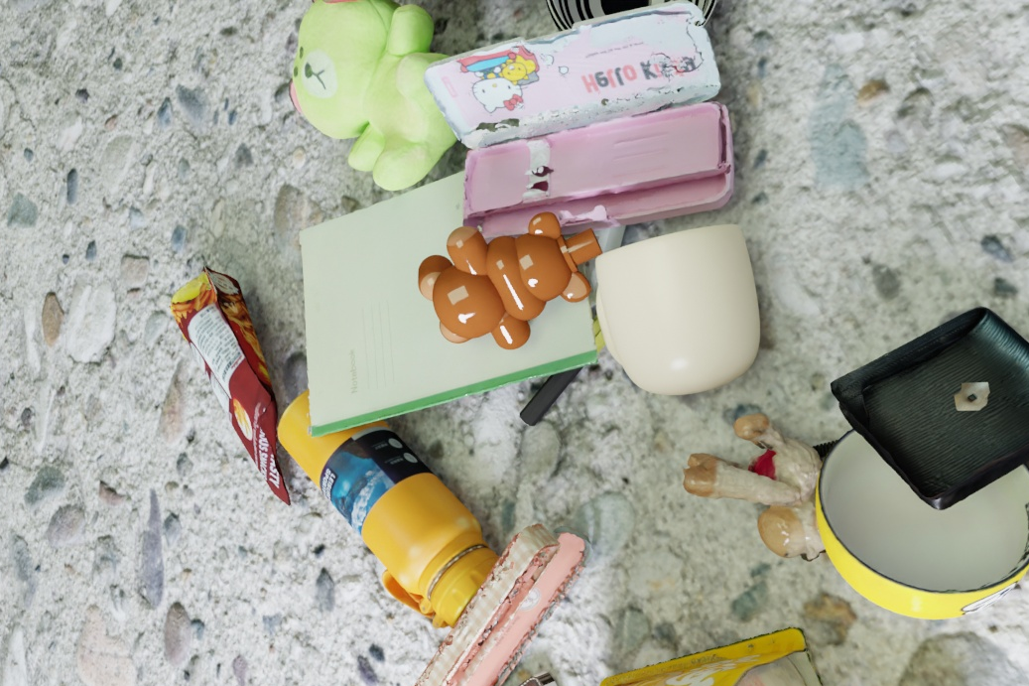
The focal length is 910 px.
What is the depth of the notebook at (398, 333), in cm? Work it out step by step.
Endpoints: (307, 380), (590, 304)
Actual size ≈ 22.5 cm
Apparent size = √((590 − 307)² + (380 − 304)²) = 293 px
Depth = focal length × actual size ÷ apparent size = 910 × 22.5 ÷ 293 = 69.9 cm
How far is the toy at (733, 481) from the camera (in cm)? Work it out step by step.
Endpoints: (689, 455), (823, 550)
Actual size ≈ 10.3 cm
Apparent size = √((823 − 689)² + (550 − 455)²) = 164 px
Depth = focal length × actual size ÷ apparent size = 910 × 10.3 ÷ 164 = 57.2 cm
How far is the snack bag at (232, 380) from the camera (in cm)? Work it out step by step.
Endpoints: (180, 287), (289, 504)
Actual size ≈ 22.1 cm
Apparent size = √((289 − 180)² + (504 − 287)²) = 243 px
Depth = focal length × actual size ÷ apparent size = 910 × 22.1 ÷ 243 = 82.8 cm
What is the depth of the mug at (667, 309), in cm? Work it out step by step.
Endpoints: (677, 231), (677, 396)
Actual size ≈ 10.8 cm
Apparent size = 396 − 231 = 165 px
Depth = focal length × actual size ÷ apparent size = 910 × 10.8 ÷ 165 = 59.6 cm
